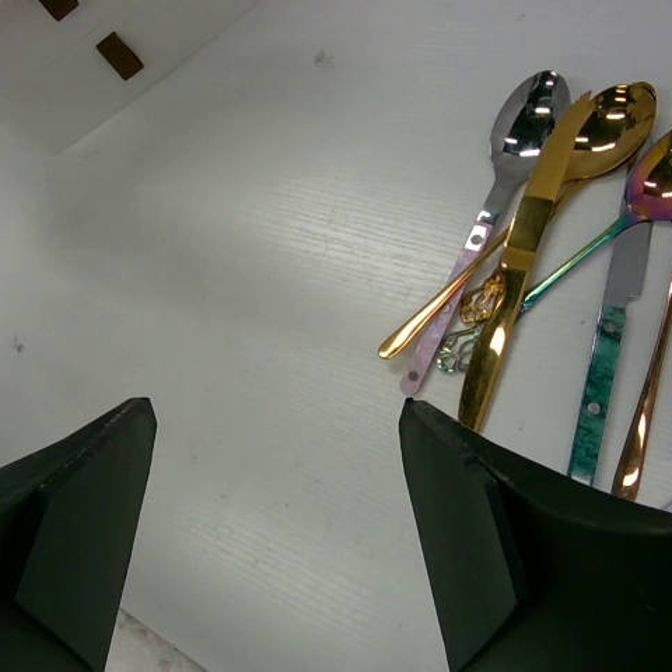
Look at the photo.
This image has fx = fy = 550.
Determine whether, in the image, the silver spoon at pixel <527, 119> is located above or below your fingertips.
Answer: In the image, the silver spoon at pixel <527, 119> is above the fingertips.
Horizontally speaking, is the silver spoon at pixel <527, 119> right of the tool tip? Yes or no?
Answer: yes
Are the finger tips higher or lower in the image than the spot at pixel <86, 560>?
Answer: The finger tips are higher in the image.
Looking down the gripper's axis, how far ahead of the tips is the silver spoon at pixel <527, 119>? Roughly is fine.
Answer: 9 inches in the pointing direction.
